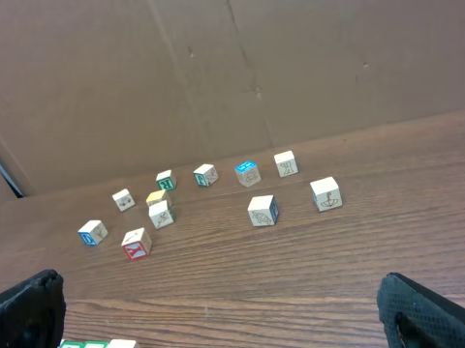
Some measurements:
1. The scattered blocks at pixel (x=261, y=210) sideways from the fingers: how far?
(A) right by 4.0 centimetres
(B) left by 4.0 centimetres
(A)
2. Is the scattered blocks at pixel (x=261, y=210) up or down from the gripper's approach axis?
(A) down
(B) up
(A)
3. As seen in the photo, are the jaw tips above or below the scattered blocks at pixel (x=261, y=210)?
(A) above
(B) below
(B)
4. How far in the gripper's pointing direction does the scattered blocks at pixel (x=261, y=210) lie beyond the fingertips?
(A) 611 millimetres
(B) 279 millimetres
(B)
